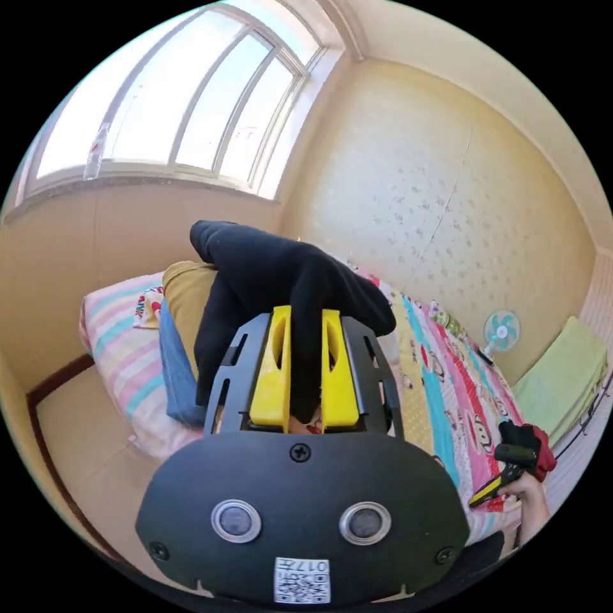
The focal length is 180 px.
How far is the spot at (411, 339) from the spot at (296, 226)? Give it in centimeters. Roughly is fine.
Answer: 174 cm.
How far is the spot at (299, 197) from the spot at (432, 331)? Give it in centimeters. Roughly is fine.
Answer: 197 cm.
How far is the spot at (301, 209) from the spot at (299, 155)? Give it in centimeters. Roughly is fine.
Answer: 63 cm.
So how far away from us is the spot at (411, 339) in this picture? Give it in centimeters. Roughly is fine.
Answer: 92 cm.
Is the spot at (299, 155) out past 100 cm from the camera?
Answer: Yep.
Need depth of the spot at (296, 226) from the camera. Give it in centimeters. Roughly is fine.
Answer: 198 cm.
